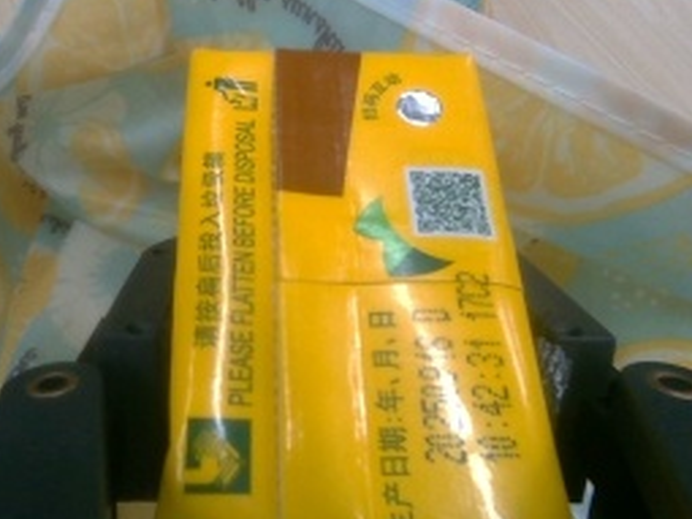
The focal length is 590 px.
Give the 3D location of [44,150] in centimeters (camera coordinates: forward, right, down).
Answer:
(13.1, -7.1, -2.6)

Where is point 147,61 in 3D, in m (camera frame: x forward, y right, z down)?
(0.113, -0.040, -0.040)

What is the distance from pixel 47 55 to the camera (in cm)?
11.9

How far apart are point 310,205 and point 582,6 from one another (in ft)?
0.79

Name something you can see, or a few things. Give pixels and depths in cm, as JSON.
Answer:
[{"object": "yellow drink carton", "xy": [362, 324], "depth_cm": 7.0}]

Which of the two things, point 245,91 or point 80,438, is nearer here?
point 80,438

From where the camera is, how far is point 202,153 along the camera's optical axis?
7.8 cm

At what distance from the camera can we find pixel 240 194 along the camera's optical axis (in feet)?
0.25

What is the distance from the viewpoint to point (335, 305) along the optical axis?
2.78 inches

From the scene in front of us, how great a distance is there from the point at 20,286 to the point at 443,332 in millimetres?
134

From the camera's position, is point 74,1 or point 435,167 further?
point 74,1

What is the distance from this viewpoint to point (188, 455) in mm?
63

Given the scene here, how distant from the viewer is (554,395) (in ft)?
0.25

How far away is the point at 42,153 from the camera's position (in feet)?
0.43

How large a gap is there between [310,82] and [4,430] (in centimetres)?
5.7

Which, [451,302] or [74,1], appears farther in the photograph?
[74,1]

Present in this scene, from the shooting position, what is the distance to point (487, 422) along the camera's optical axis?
0.218ft

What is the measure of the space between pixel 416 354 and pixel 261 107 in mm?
39
